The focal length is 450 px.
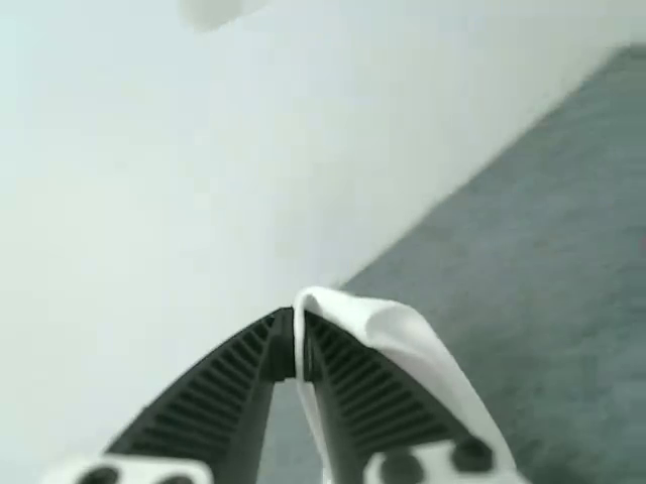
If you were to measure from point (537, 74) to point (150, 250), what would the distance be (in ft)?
1.85

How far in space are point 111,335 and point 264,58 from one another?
0.34 m

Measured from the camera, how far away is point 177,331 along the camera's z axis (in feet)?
1.74

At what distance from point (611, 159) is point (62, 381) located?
0.69 metres

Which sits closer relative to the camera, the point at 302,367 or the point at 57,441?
the point at 302,367

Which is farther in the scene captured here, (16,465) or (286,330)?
(16,465)

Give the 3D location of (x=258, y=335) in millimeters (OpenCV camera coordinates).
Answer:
(-17, 25, 123)

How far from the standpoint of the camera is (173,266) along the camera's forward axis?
1.635ft

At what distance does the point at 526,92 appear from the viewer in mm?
644

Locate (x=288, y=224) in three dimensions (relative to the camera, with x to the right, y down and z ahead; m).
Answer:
(-0.040, -0.022, 0.546)

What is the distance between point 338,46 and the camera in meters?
0.50

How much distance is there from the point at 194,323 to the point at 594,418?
41.1 centimetres

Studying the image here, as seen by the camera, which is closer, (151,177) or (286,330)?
(286,330)

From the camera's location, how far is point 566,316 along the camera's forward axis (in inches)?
17.66

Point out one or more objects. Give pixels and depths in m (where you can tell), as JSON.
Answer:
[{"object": "white shirt", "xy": [399, 333]}, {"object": "grey table", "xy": [565, 232], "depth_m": 0.518}, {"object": "pale wall", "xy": [202, 150], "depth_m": 0.469}]

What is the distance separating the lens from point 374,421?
89 millimetres

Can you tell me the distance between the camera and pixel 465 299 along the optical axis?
0.52 meters

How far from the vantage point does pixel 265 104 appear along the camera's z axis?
482 mm
